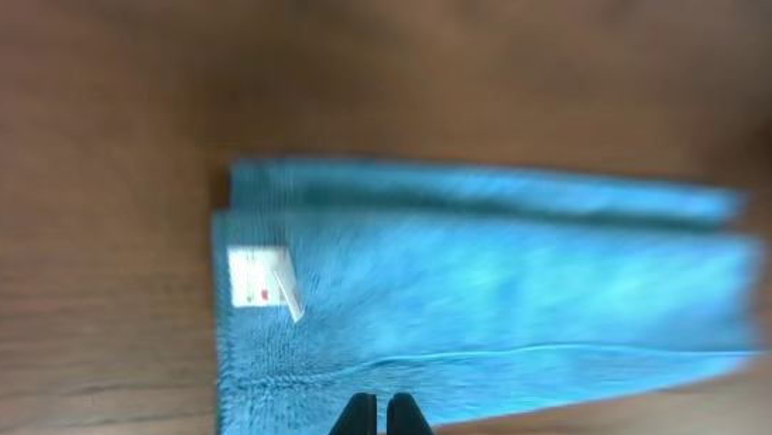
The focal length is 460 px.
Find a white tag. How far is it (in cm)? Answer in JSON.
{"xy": [264, 280], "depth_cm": 20.3}
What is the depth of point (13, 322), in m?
0.169
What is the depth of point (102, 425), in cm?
17.9
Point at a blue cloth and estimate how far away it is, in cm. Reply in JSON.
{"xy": [527, 290], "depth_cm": 25.5}
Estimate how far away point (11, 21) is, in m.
0.170
